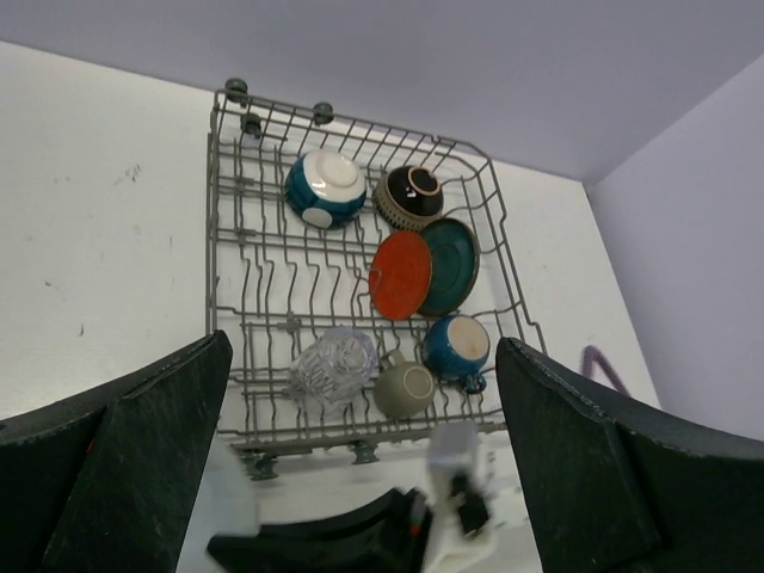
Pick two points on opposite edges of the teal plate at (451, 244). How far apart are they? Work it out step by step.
Real size ≈ 13.0 cm
Edge pixels: (447, 313), (450, 219)
Size in the image = √((450 − 447)² + (313 − 219)²) = 94 px
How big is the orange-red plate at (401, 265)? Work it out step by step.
Real size ≈ 11.7 cm
Edge pixels: (388, 318), (412, 232)
Size in the image = √((412 − 388)² + (318 − 232)²) = 89 px
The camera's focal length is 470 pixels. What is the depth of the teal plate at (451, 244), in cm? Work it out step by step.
Distance = focal length × real size / size in the image = 470 × 13.0 / 94 = 65.0 cm
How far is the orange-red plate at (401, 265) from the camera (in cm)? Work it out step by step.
Distance = focal length × real size / size in the image = 470 × 11.7 / 89 = 61.8 cm
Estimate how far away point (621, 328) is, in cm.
85.8
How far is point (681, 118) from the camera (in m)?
0.868
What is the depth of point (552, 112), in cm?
82.0
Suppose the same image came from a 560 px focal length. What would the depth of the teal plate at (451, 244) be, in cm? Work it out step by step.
Distance = focal length × real size / size in the image = 560 × 13.0 / 94 = 77.4 cm
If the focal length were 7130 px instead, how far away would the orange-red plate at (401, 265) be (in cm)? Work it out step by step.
Distance = focal length × real size / size in the image = 7130 × 11.7 / 89 = 937.3 cm
